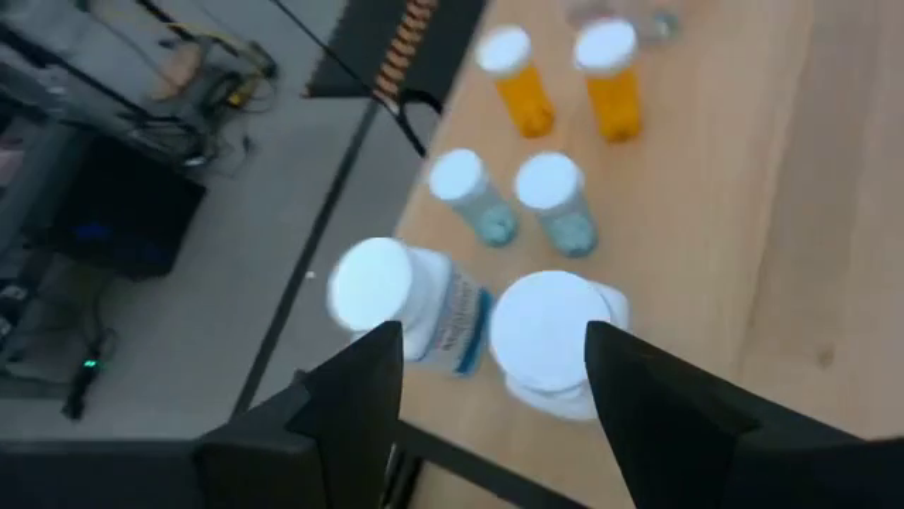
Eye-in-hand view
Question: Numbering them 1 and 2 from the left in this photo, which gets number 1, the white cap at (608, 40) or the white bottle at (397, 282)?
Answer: The white bottle

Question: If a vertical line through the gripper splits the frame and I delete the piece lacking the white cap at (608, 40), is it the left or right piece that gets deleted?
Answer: Left

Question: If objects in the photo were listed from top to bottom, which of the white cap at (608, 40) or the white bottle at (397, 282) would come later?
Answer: The white bottle

